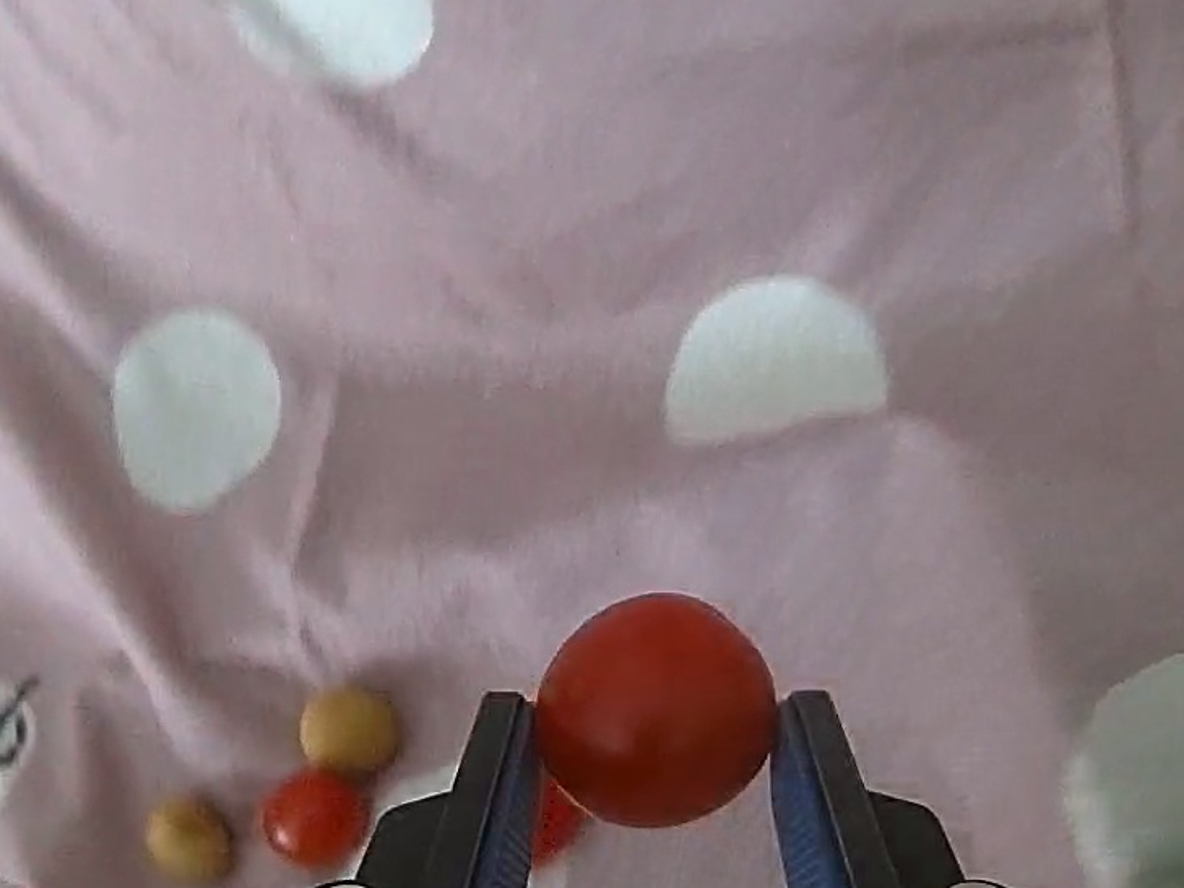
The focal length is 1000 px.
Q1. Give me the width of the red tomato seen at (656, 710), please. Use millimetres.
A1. Approximately 28 millimetres

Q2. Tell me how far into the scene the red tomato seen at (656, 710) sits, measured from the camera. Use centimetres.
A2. Approximately 11.0 centimetres

